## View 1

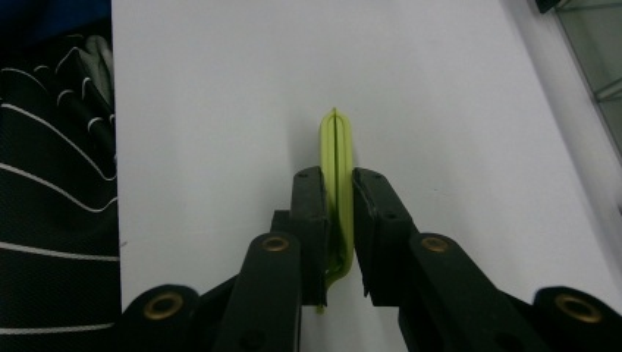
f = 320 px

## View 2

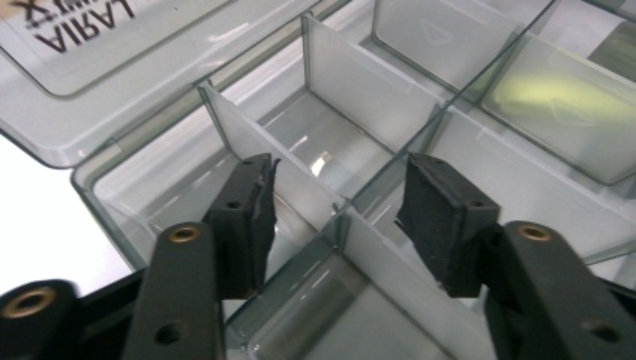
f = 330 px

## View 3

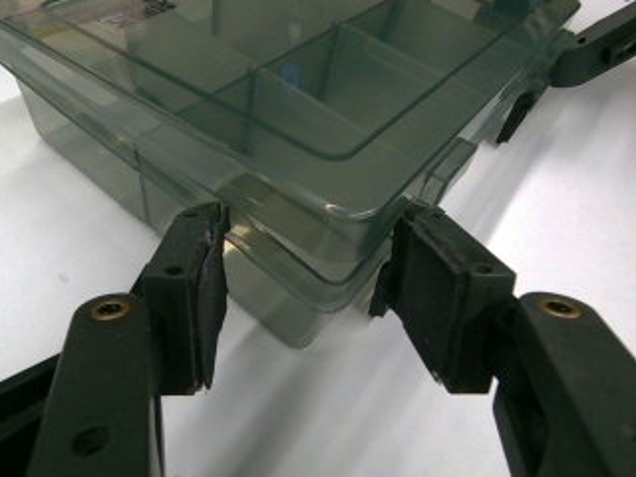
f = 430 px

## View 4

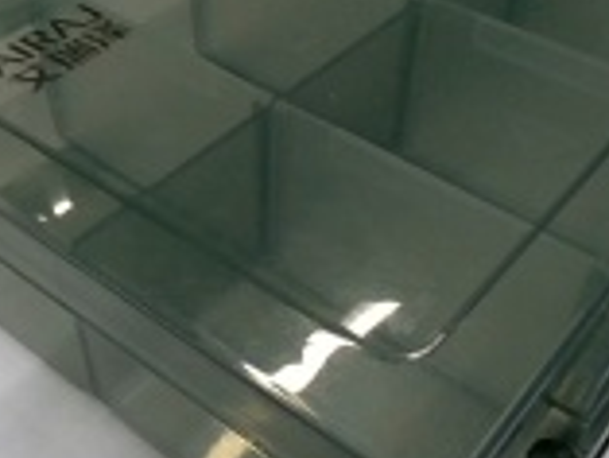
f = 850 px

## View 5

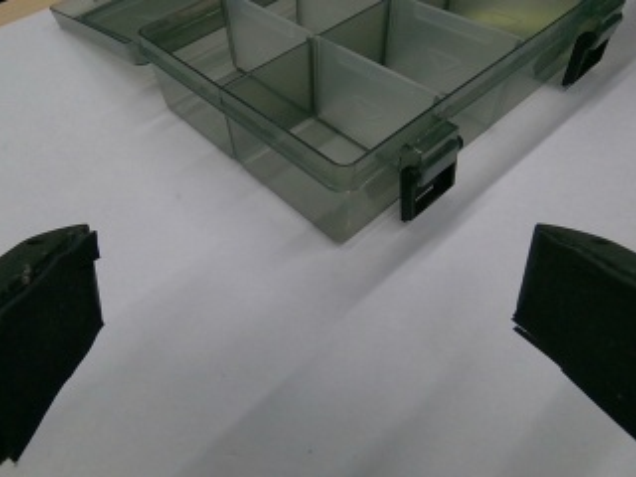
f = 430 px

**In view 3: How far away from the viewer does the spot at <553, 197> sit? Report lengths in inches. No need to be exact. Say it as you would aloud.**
Eight inches

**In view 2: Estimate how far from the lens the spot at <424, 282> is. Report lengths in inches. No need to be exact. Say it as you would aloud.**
Three inches

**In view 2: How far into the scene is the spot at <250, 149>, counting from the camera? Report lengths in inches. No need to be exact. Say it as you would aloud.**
Five inches

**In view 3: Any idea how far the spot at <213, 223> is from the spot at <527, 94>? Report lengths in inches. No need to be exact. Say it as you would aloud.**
Six inches

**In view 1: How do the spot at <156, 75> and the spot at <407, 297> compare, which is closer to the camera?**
The spot at <407, 297>

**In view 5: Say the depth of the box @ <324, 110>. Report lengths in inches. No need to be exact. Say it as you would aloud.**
Eight inches

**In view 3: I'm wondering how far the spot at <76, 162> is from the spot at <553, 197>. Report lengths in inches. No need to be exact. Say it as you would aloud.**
Eight inches

